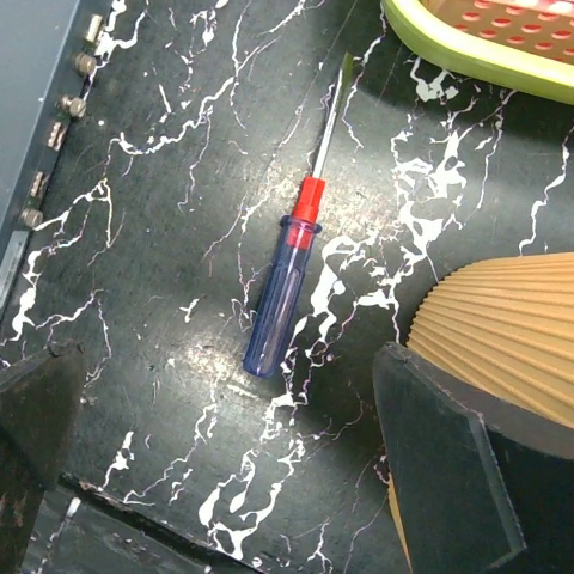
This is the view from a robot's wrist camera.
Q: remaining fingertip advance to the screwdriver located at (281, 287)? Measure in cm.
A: Measured along the approach axis, the fingertips are short of the screwdriver located at (281, 287) by 11.2 cm.
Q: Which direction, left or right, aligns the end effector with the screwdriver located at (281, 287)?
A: The lateral correction needed for the screwdriver located at (281, 287) is to the right.
